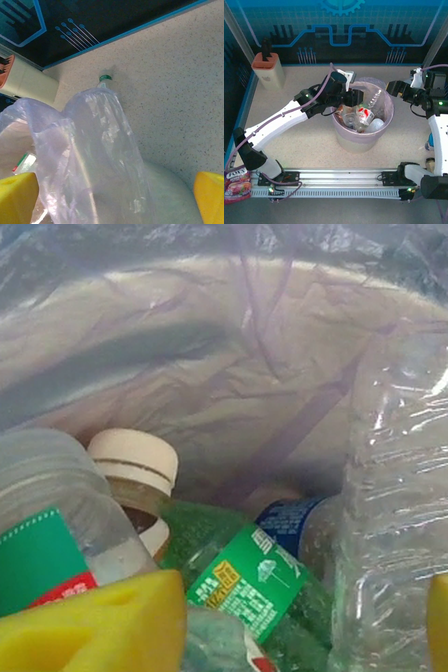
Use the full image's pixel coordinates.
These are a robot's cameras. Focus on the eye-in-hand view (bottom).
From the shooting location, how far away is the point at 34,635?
7.6 centimetres

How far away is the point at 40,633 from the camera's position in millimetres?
76

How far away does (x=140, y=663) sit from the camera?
0.077 m

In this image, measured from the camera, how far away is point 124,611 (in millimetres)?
79
